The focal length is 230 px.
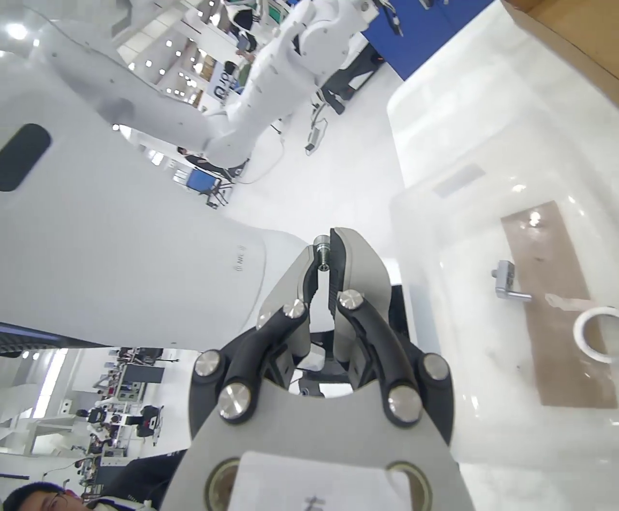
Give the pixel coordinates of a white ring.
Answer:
[592, 334]

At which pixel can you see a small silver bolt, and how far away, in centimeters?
(321, 254), 12.4 centimeters

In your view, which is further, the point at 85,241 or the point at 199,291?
the point at 199,291

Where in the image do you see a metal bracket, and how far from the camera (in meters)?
(508,282), 0.267 meters

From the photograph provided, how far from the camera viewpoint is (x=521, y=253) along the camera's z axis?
27.6 centimetres

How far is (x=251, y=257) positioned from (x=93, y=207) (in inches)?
7.17

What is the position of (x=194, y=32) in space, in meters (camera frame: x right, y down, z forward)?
(-2.464, -4.134, 4.266)

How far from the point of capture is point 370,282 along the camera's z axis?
0.338 ft

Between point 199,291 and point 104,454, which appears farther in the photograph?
point 104,454

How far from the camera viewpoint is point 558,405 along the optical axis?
8.15 inches

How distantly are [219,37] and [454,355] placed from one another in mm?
6251

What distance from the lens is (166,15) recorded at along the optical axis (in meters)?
4.151

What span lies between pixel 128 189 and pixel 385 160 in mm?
1651

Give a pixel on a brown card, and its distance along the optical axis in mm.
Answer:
(556, 310), 236 mm

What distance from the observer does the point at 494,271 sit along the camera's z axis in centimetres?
28.2

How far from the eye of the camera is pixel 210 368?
6.9cm

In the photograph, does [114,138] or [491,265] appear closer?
[114,138]

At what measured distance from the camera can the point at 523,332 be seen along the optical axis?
9.86 inches

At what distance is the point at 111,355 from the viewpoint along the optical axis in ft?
11.573

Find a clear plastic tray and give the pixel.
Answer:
[420, 208]

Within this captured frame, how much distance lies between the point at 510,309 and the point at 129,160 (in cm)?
46.9

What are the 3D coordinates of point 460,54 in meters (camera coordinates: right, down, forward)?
(0.285, -0.377, 0.450)
